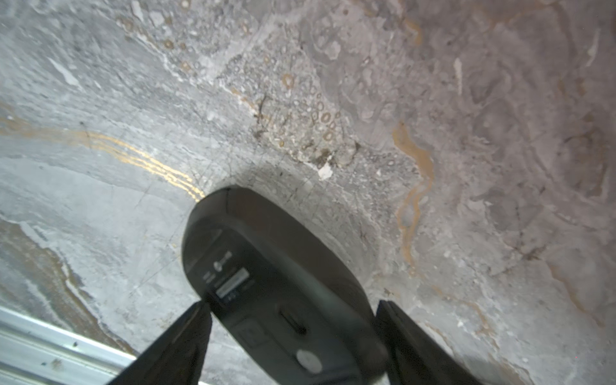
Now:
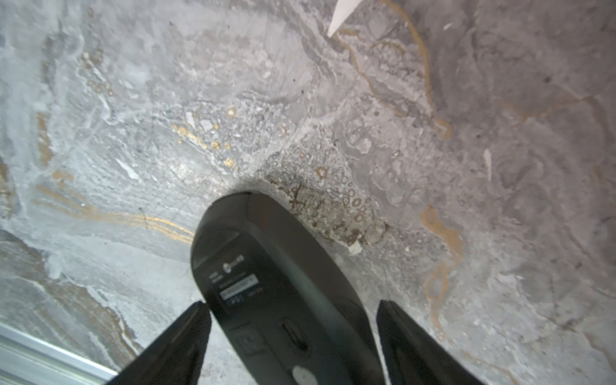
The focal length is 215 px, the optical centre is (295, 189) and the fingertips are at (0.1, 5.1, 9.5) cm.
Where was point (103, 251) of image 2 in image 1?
[39, 178]
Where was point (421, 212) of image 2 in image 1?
[392, 130]
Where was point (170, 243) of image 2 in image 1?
[120, 167]
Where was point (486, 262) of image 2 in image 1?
[456, 187]
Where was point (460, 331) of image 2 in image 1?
[431, 265]
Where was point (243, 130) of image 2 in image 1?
[199, 26]
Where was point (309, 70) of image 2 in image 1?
out of view
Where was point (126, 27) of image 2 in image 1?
out of view
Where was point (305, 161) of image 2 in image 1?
[270, 67]
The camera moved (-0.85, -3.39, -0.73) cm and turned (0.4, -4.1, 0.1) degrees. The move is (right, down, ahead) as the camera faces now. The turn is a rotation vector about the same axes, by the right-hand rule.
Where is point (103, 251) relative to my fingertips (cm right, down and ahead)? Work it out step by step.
In image 1: (39, 178)
Lens distortion: small
Without the rotation = (39, 178) rotated by (-0.4, 4.1, -0.1) degrees = (73, 181)
Shift in y = 181 - 251 = -70 px
Pixels from centre = 181 - 189 = -8 px
Depth = (focal length · move down - pixels from centre · move ahead) / shift = (215 · (-3.39) - (-8) · (-0.73)) / (-70) = (-728.85 - 5.84) / (-70) = -734.69 / (-70) = 10.5 cm
Right of the camera ≈ -9.4 cm
Down from the camera ≈ 2.8 cm
From the fingertips = (right, down, depth) - fingertips = (-9.4, 2.8, 10.5) - (0.1, 5.1, 9.5) = (-9.5, -2.3, 1.0) cm
Between the fingers? no
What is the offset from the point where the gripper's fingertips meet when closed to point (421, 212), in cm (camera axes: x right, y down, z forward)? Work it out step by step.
In image 1: (392, 130)
Lens distortion: small
Without the rotation = (392, 130) rotated by (-0.4, 4.1, -0.1) degrees = (411, 129)
Shift in y = 129 - 212 = -83 px
Pixels from centre = 129 - 189 = -60 px
Depth = (focal length · move down - pixels from centre · move ahead) / shift = (215 · (-3.39) - (-60) · (-0.73)) / (-83) = (-728.85 - 43.8) / (-83) = -772.65 / (-83) = 9.3 cm
Right of the camera = (x - centre x) · depth / focal length = (421 - 295) · 9.3 / 215 = 5.5 cm
Down from the camera = (y - centre y) · depth / focal length = (212 - 189) · 9.3 / 215 = 1.0 cm
From the fingertips = (right, down, depth) - fingertips = (5.5, 1.0, 9.3) - (0.1, 5.1, 9.5) = (5.4, -4.1, -0.2) cm
Between the fingers? no
